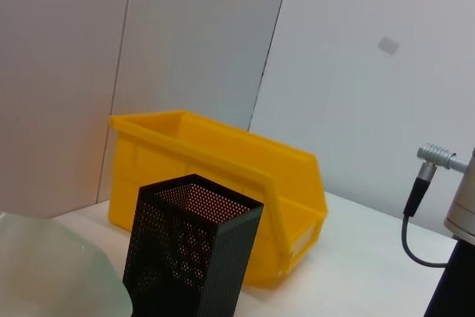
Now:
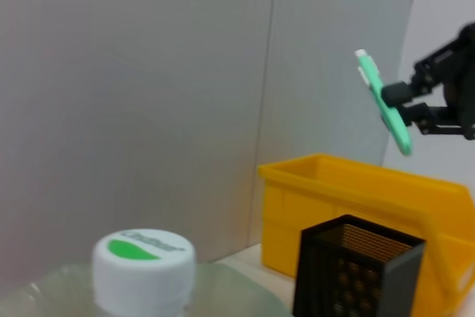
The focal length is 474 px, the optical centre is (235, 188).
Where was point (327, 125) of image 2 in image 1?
[193, 82]
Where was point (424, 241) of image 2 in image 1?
[262, 204]
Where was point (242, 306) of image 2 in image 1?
[69, 264]
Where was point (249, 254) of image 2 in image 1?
[96, 211]
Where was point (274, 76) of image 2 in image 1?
[135, 19]
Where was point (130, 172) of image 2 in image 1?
out of view
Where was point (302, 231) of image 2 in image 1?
[140, 188]
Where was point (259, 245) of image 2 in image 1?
[108, 201]
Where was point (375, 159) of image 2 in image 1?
[242, 124]
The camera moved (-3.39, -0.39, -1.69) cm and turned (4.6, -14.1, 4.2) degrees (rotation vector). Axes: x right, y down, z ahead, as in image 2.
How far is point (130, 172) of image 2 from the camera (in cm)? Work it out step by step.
Same point in image 1: out of view, so can't triangulate
Estimated depth: about 42.7 cm
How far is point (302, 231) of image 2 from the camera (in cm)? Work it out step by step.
Same point in image 1: (140, 188)
Lens distortion: small
With the camera's turn undone = (140, 188) rotated by (-4.6, 14.1, -4.2) degrees = (259, 229)
Disparity in x = 259 - 302 = -43 px
Pixels from centre = 259 - 235 = 24 px
Depth = (focal length * move right - pixels from centre * move ahead) / disparity = (474 * (-3.39) - 24 * (-1.69)) / (-43) = (-1606.86 - (-40.56)) / (-43) = -1566.3 / (-43) = 36.4 cm
